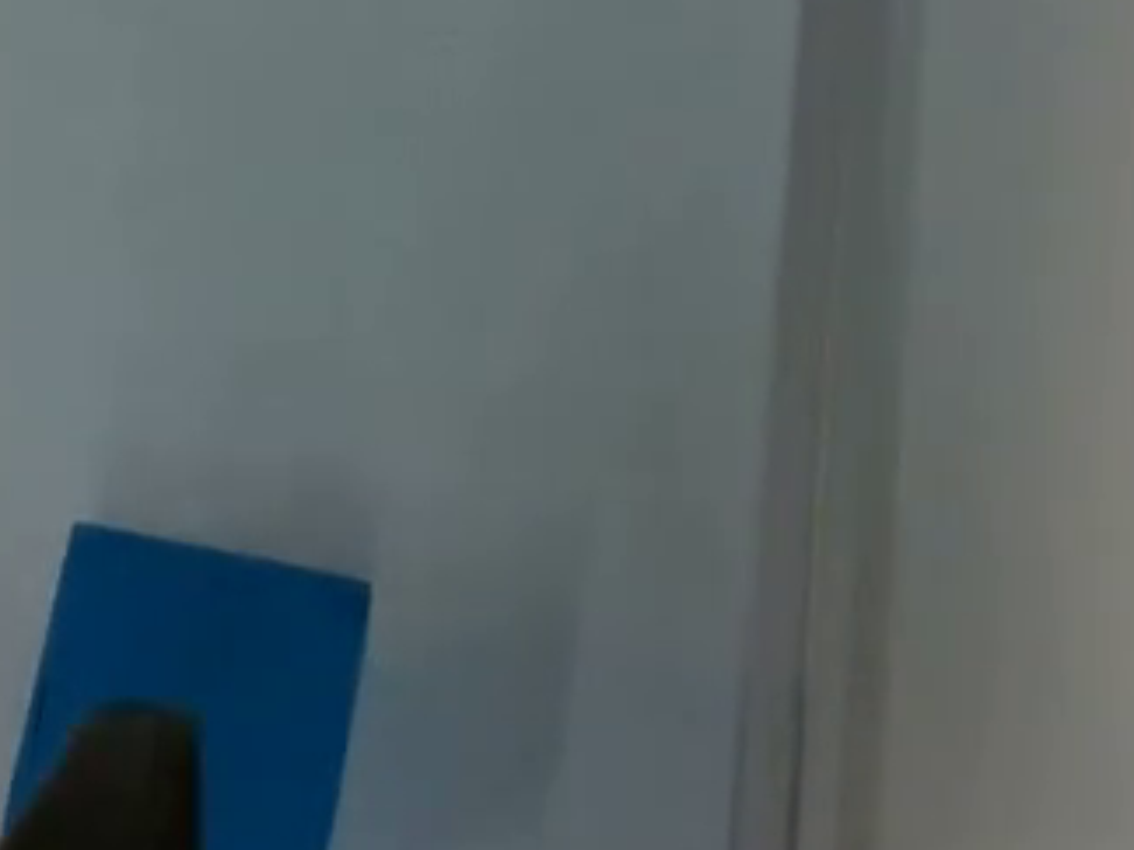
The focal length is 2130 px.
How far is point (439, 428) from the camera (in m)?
0.41
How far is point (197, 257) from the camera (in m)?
0.42
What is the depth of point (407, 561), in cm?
39.6
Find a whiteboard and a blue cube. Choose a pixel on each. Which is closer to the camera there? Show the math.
Whiteboard: pixel (36, 176), depth ≈ 42.6 cm
Blue cube: pixel (246, 641), depth ≈ 33.9 cm
Compare the depths: 33.9 < 42.6
Answer: blue cube
